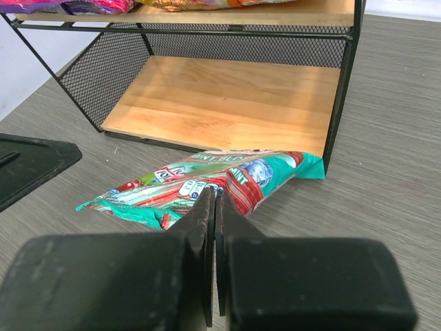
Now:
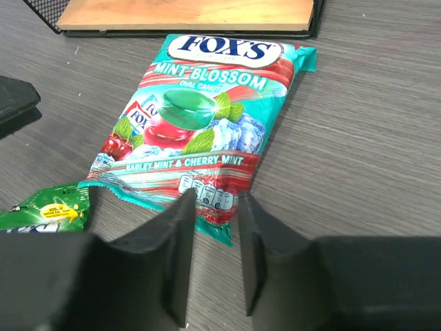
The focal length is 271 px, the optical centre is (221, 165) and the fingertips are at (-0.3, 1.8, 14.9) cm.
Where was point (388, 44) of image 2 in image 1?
[380, 191]
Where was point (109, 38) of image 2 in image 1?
[147, 144]
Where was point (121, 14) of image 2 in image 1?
[161, 128]
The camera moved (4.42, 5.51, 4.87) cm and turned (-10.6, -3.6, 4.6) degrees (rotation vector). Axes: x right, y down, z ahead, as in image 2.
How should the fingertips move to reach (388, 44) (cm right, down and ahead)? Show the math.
In image 1: (380, 191)
Lens distortion: small
With the camera's turn undone = (380, 191) rotated by (10.6, 3.6, -4.6) degrees = (404, 127)
Disparity in y = 127 - 44 = 83 px
Pixels from centre = 127 - 165 = -38 px
Depth = (focal length * move down - pixels from centre * move ahead) / disparity = (271 * 5.51 - (-38) * 4.87) / 83 = (1493.21 - (-185.06)) / 83 = 1678.27 / 83 = 20.2 cm
Right of the camera ≈ 12.6 cm
Down from the camera ≈ -9.1 cm
Offset = (right, down, depth) - fingertips = (12.6, -9.1, 20.2) - (-0.3, 1.8, 14.9) = (12.9, -10.9, 5.3) cm
Between the fingers? no
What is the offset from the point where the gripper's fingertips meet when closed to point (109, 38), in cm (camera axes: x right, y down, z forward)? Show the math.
In image 1: (147, 144)
Lens distortion: small
With the camera's turn undone = (147, 144) rotated by (10.6, 3.6, -4.6) degrees = (160, 99)
Disparity in y = 99 - 38 = 61 px
Pixels from centre = 99 - 165 = -66 px
Depth = (focal length * move down - pixels from centre * move ahead) / disparity = (271 * 5.51 - (-66) * 4.87) / 61 = (1493.21 - (-321.42)) / 61 = 1814.63 / 61 = 29.7 cm
Right of the camera = (x - centre x) * depth / focal length = (109 - 221) * 29.7 / 271 = -12.3 cm
Down from the camera = (y - centre y) * depth / focal length = (38 - 165) * 29.7 / 271 = -13.9 cm
Offset = (right, down, depth) - fingertips = (-12.3, -13.9, 29.7) - (-0.3, 1.8, 14.9) = (-12.0, -15.7, 14.8) cm
Between the fingers? no
